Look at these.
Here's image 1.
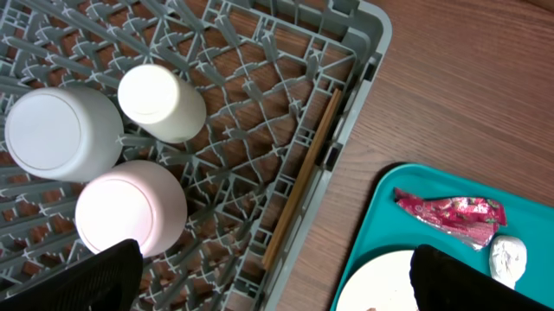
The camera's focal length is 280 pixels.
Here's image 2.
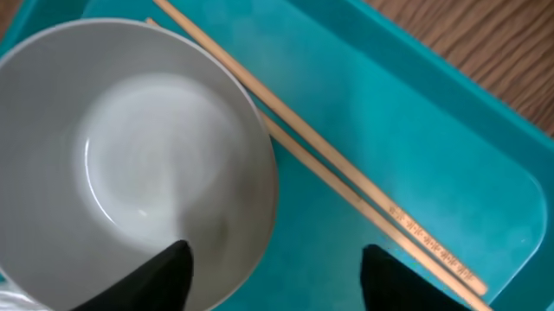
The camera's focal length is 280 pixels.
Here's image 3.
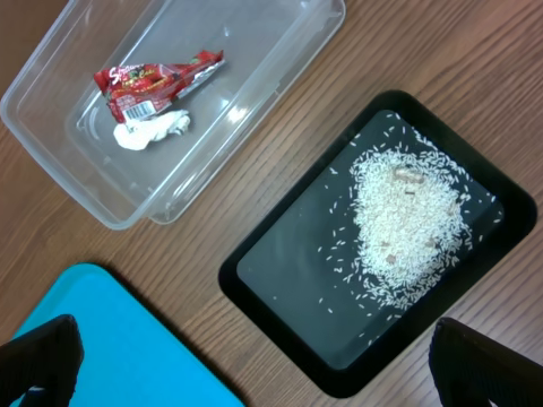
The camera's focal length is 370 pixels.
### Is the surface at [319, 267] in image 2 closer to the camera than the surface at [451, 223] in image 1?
yes

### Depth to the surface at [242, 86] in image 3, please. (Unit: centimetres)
41.4 centimetres

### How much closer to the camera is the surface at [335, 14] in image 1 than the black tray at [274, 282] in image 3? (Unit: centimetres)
12.8 centimetres

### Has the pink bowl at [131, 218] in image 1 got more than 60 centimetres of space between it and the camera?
no

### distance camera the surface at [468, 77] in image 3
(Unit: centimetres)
38.3 centimetres

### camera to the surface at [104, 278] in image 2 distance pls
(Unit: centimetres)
13.5 centimetres

